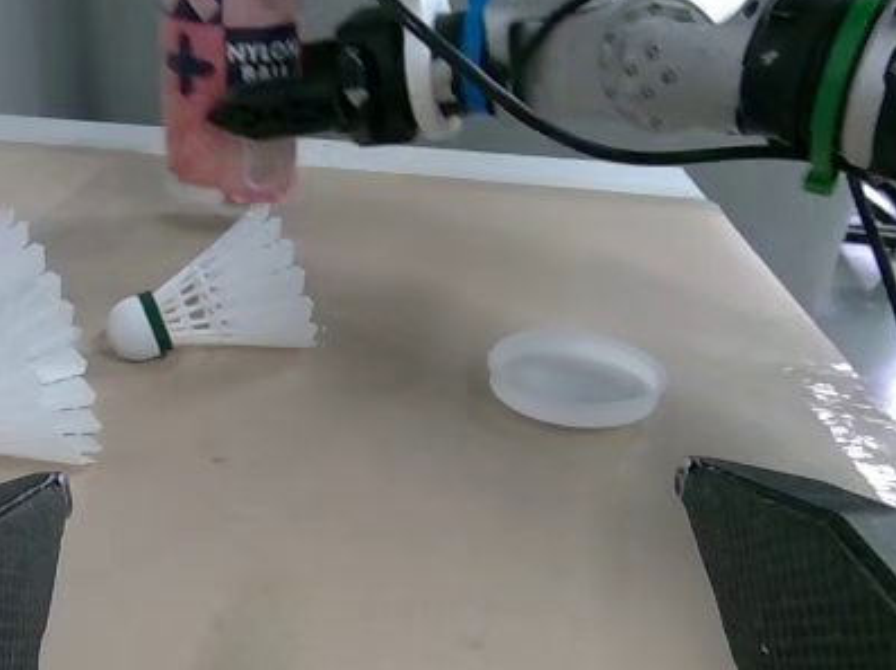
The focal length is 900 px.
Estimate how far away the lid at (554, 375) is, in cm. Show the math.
Actual span ≈ 6.6 cm
Opposite edges: (491, 367), (659, 390)
Apparent span = √((659 − 491)² + (390 − 367)²) = 170 px
Depth = focal length × actual span ÷ apparent span = 900 × 6.6 ÷ 170 = 34.9 cm
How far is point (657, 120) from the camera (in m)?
0.364
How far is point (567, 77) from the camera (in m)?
0.382
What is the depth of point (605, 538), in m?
0.273
